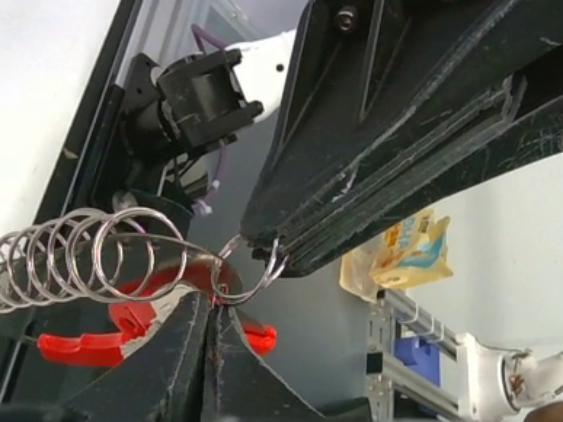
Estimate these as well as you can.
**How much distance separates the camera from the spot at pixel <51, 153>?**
around 0.50m

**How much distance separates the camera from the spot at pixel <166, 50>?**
around 0.66m

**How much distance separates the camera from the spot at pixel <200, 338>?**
around 0.11m

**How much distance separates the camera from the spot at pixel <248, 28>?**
around 0.81m

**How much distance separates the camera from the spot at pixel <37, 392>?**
around 0.43m

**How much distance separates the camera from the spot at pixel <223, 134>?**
around 0.49m

